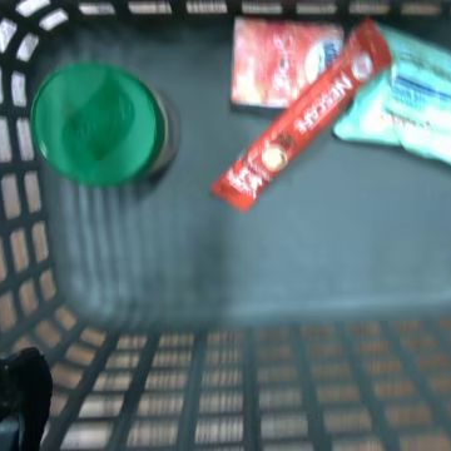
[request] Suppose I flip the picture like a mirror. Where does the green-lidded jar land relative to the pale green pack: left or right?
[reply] right
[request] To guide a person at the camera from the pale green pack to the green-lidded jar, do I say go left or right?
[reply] left
